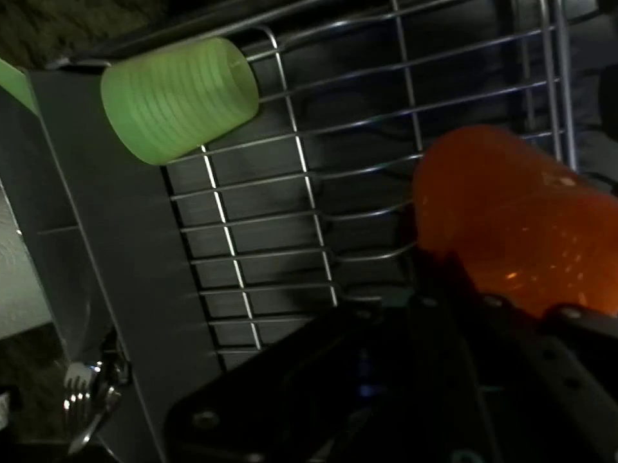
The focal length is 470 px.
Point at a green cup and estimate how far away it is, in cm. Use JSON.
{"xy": [179, 100], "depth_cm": 30.8}
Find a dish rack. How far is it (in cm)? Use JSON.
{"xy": [315, 174], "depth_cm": 36.7}
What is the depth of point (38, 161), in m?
0.33
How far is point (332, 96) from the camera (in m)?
0.35
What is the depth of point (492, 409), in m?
0.09
